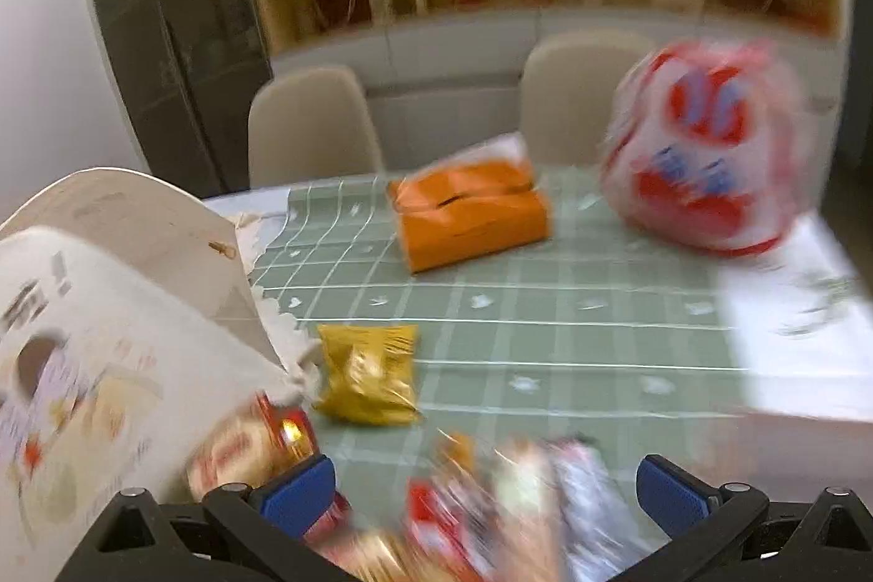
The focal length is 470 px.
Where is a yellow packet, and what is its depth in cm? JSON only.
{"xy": [365, 382], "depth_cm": 33.5}
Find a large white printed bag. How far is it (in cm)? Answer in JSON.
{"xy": [90, 363], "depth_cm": 25.4}
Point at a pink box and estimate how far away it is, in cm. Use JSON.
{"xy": [822, 457], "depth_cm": 22.6}
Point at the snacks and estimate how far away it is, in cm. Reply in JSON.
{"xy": [528, 517], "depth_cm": 24.1}
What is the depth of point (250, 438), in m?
0.306
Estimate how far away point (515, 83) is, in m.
1.129
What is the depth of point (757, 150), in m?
0.346
